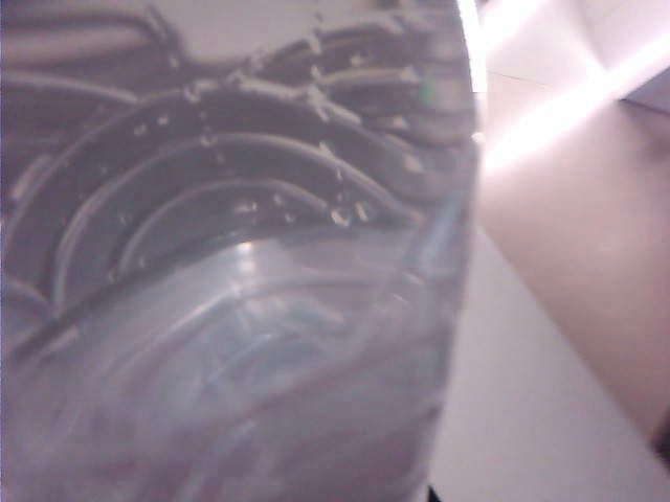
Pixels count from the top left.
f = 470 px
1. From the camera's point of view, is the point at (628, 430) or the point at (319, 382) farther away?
point at (628, 430)
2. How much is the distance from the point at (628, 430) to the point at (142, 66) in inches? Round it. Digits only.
17
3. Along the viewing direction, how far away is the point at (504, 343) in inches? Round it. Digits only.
13
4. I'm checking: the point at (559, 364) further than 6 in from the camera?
Yes.
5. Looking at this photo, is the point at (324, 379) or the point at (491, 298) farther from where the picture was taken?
point at (491, 298)
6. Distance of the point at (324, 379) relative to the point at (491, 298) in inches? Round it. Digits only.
6
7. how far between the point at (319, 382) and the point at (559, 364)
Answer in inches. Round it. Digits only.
8
